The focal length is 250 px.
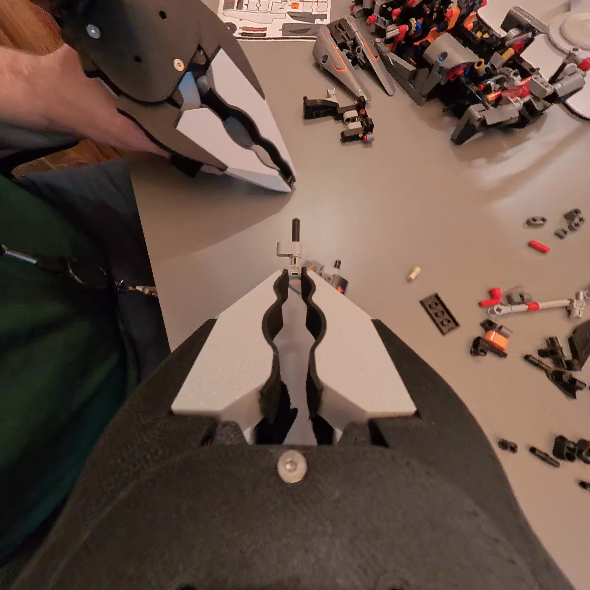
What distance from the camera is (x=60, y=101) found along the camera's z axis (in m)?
0.177

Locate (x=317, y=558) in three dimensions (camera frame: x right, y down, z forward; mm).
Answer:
(3, 41, 39)

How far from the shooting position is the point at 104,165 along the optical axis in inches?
13.43

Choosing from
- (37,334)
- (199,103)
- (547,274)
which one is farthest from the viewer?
(547,274)

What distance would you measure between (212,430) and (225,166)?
189 millimetres

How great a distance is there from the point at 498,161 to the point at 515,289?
0.137 meters

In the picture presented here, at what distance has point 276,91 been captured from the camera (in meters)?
0.285

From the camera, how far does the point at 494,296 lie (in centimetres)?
20.2

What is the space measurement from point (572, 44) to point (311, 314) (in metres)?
0.463

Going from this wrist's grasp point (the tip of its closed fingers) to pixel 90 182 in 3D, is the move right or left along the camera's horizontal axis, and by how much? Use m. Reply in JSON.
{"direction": "left", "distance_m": 0.270}

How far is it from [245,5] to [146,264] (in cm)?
37.0

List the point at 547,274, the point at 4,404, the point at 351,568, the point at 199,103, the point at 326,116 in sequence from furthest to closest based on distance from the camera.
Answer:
1. the point at 326,116
2. the point at 547,274
3. the point at 199,103
4. the point at 4,404
5. the point at 351,568

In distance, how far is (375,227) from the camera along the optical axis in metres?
0.229

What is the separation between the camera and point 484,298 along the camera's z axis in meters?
0.206

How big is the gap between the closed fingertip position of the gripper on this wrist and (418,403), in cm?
10.2

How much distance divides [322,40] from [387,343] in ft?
1.183

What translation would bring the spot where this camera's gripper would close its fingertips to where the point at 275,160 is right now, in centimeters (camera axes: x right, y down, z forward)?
(-1.8, -10.4, 6.7)

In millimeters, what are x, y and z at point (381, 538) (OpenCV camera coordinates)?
(14, 40, 41)

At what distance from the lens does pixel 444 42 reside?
23.4 cm

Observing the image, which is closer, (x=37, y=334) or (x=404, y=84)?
(x=37, y=334)

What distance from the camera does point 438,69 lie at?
241 millimetres

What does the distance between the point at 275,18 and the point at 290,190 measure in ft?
0.899

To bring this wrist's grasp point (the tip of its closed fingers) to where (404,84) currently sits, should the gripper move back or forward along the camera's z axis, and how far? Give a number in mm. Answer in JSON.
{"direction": "forward", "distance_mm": 125}

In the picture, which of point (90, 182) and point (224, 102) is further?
point (90, 182)

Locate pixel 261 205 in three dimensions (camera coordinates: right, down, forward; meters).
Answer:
(-0.032, -0.087, 0.240)

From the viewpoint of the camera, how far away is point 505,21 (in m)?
0.251

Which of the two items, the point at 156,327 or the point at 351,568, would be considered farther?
the point at 156,327
